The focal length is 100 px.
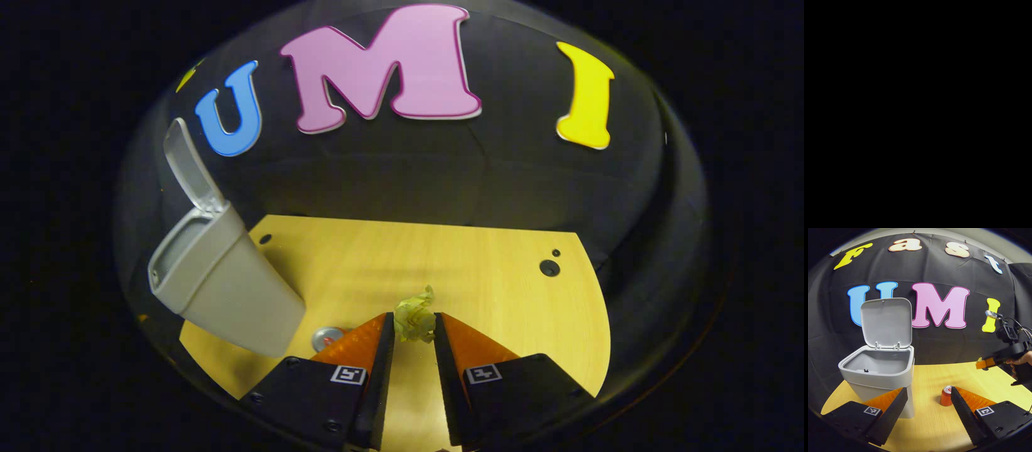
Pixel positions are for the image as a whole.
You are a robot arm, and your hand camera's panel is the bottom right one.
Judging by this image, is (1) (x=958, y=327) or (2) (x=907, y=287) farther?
(1) (x=958, y=327)

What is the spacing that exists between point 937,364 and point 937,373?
0.388 feet

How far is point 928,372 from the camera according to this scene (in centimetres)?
63.6

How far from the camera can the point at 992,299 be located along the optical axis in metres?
0.524

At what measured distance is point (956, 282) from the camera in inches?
19.29

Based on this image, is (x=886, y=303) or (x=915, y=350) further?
(x=915, y=350)

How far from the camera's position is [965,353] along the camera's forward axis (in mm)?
693

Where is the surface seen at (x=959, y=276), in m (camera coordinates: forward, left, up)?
(0.473, -0.235, 0.466)

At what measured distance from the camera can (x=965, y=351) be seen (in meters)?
0.683

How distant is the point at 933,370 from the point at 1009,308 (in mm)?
869

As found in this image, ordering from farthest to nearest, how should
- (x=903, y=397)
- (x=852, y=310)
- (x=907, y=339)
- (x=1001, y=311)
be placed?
(x=1001, y=311), (x=852, y=310), (x=907, y=339), (x=903, y=397)

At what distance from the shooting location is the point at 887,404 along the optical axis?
0.084 meters

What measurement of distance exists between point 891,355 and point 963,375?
491 millimetres

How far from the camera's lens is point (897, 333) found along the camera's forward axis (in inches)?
13.76

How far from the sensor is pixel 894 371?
0.417 meters

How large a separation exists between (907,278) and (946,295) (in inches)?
10.37

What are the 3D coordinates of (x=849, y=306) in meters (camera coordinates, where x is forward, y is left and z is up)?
(0.474, 0.450, 0.242)
